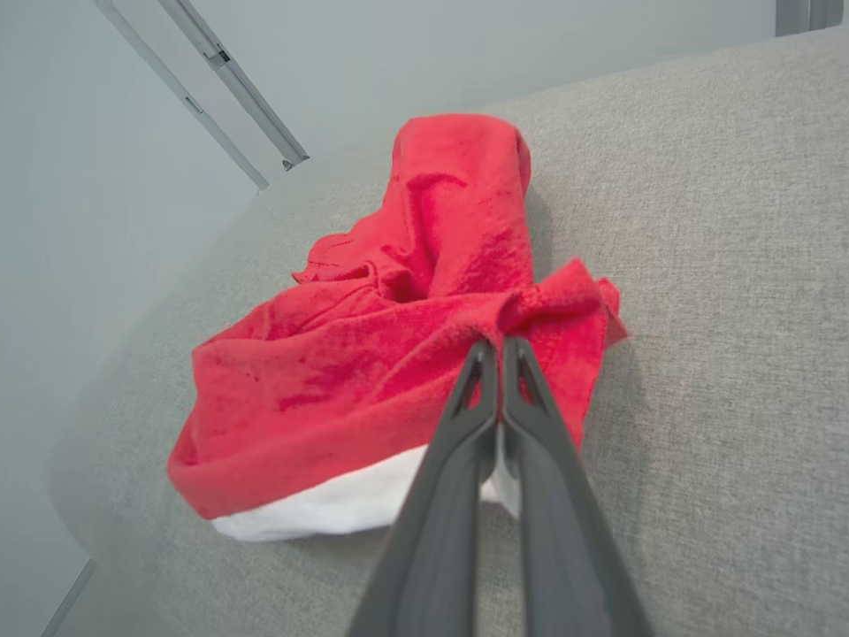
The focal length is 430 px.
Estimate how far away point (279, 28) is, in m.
0.790
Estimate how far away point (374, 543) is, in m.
0.185
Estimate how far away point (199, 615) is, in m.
0.211
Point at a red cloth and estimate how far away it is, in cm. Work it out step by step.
Location: (379, 354)
Edges: (254, 540), (531, 244)
Apparent span = √((531 - 254)² + (540 - 244)²) = 405 px
Physical span ≈ 15.8 cm
Depth = focal length · physical span / apparent span = 430 · 15.8 / 405 = 16.8 cm
